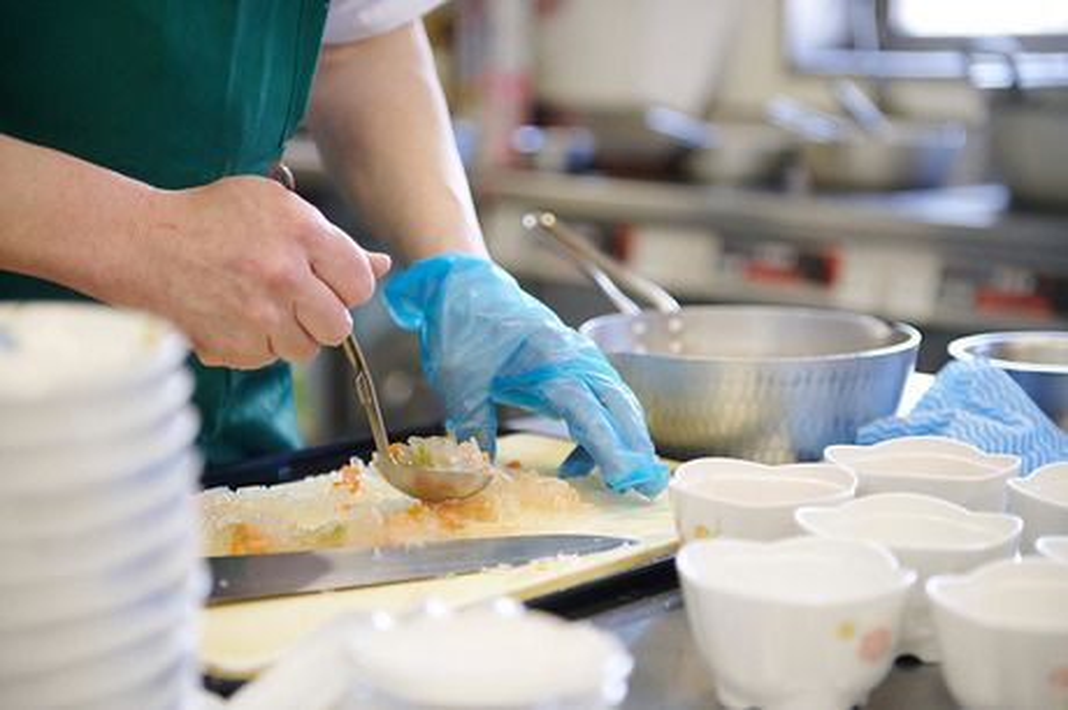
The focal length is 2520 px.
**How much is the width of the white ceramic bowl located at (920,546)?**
Roughly 0.11 m.

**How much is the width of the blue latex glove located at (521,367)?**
Roughly 0.10 m.

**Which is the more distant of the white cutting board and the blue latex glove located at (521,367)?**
the blue latex glove

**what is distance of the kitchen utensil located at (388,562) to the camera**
Its depth is about 1.39 m.

